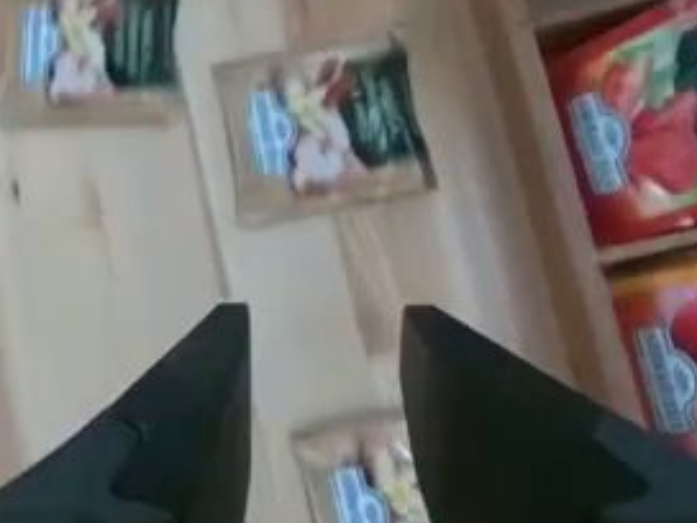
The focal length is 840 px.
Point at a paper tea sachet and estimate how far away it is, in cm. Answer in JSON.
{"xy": [93, 70], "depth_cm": 33.6}
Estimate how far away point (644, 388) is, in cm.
25.8
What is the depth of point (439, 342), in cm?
9.3
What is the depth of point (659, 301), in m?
0.254
